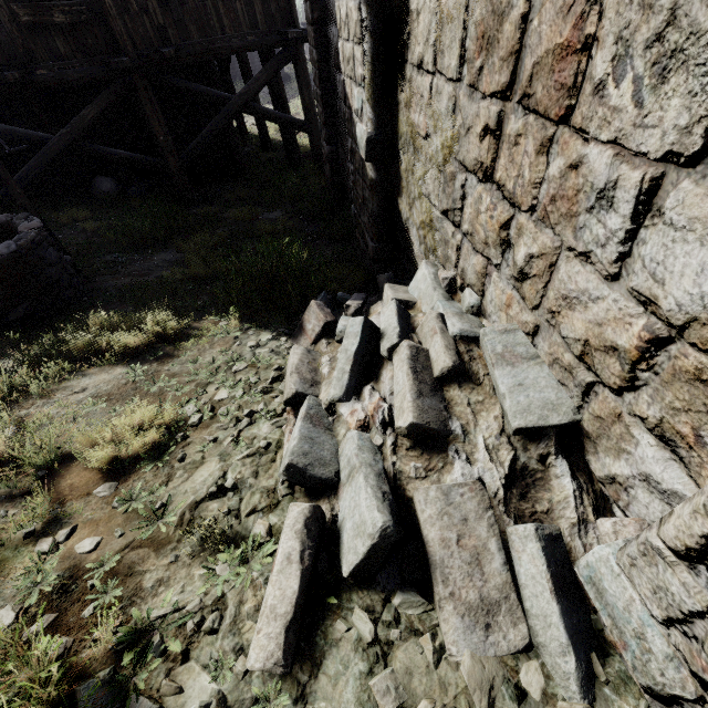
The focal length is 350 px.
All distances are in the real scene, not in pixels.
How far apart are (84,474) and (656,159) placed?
3.55 meters

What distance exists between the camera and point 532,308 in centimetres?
215

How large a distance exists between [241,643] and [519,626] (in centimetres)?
126

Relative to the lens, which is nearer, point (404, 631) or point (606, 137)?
point (606, 137)

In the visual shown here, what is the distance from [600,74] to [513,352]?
4.52 ft

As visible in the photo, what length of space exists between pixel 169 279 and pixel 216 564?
5.02m

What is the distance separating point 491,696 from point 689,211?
1964mm

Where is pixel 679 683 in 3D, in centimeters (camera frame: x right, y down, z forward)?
(110, 111, 119)

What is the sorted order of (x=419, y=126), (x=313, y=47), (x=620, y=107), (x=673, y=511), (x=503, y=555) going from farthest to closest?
(x=313, y=47)
(x=419, y=126)
(x=503, y=555)
(x=620, y=107)
(x=673, y=511)

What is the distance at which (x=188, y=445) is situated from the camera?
2.68m

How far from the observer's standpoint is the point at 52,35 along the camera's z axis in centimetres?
758

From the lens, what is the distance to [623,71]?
1311 mm

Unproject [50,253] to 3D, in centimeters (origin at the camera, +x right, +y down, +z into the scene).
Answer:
(-403, -133, 470)

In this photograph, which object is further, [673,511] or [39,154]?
[39,154]

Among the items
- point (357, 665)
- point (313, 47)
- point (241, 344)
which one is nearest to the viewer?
point (357, 665)

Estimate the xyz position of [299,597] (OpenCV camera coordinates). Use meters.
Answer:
(-0.26, 1.14, 1.65)

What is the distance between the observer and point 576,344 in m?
1.84

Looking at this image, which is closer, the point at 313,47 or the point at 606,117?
the point at 606,117

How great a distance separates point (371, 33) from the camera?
10.8ft

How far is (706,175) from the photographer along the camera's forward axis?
1124 mm

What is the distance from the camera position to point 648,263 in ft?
4.50

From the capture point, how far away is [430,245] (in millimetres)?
3473

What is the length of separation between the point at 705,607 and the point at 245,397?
2868 mm
